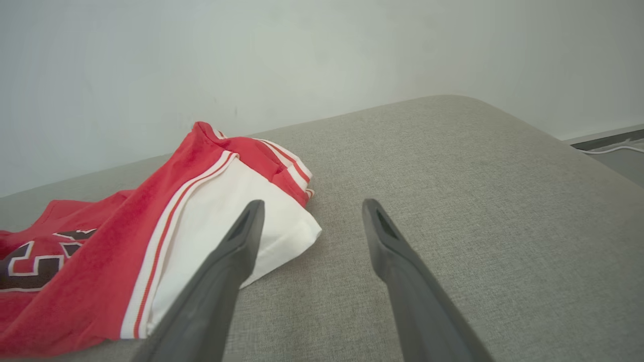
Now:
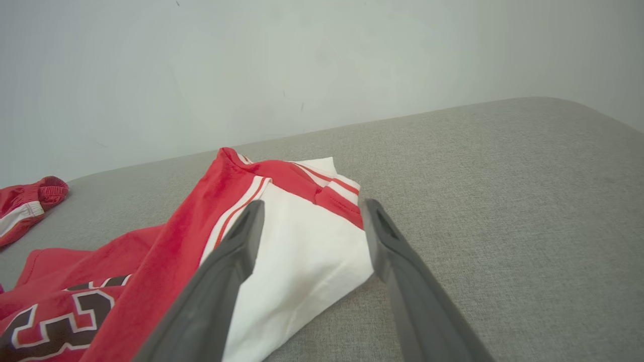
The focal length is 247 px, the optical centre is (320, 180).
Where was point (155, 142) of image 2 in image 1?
[75, 157]
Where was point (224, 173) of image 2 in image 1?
moved
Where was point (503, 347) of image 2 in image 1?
[376, 315]
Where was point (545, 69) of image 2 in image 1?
[452, 70]
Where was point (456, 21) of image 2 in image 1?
[370, 29]
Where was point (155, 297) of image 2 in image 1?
[46, 314]
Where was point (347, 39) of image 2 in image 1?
[271, 45]
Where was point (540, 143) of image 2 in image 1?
[433, 135]
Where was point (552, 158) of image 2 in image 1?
[440, 148]
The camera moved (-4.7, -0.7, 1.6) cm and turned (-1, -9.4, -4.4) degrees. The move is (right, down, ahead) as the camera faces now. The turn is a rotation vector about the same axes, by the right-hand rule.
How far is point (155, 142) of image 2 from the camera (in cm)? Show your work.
Match in image 1: (75, 157)
Lens distortion: too large to triangulate
Depth: about 61.2 cm
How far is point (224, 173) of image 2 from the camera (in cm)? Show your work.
Match in image 1: it moved, so can't triangulate
Depth: about 21.5 cm
